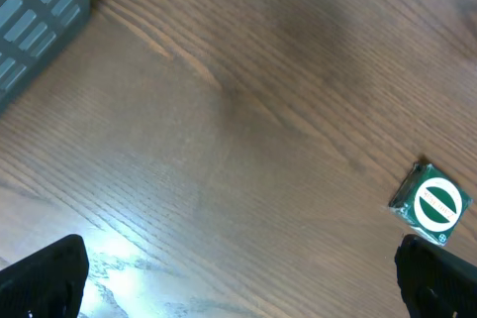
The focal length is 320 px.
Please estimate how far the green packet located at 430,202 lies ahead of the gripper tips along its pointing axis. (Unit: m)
0.208m.
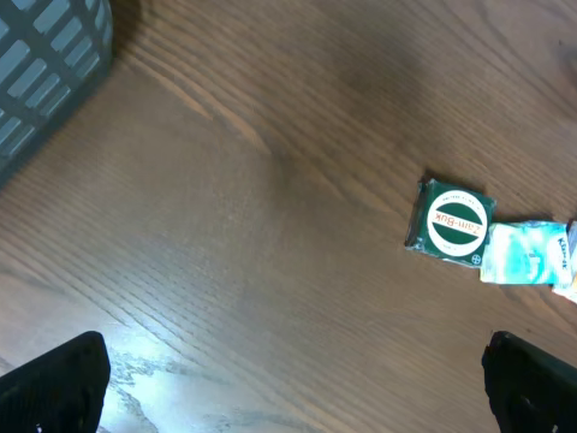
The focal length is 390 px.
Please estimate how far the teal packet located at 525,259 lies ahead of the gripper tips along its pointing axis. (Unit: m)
0.212m.
